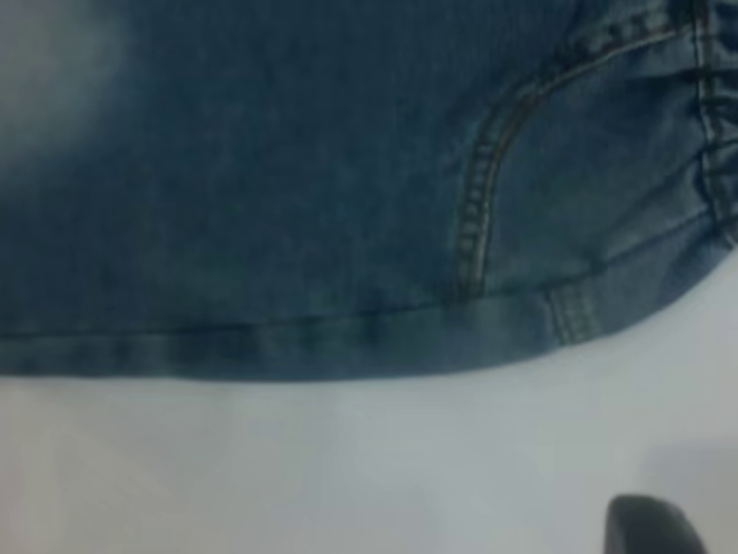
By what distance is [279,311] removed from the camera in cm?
33.7

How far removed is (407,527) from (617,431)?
72mm

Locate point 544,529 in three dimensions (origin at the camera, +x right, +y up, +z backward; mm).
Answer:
(54, -78, -316)

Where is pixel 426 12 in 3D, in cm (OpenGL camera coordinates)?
(1.9, 8.8, -34.3)

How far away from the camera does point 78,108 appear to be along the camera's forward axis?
0.362 metres

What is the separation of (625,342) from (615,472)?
0.132 ft

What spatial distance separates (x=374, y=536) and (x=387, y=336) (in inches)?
2.50

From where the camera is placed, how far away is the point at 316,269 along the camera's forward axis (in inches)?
13.24

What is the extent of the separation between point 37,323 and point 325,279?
0.329 feet

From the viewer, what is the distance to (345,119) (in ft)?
1.126

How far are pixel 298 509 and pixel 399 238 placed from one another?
93 millimetres

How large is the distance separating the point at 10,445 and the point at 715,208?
0.798ft

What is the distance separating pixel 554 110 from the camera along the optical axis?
32.8 centimetres

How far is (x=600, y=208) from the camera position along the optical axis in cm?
31.9

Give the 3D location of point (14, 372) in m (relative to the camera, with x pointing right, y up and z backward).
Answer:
(-0.121, -0.033, -0.353)

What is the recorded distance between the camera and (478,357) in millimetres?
324

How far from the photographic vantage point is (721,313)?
1.037 ft

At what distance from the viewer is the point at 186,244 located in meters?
0.346
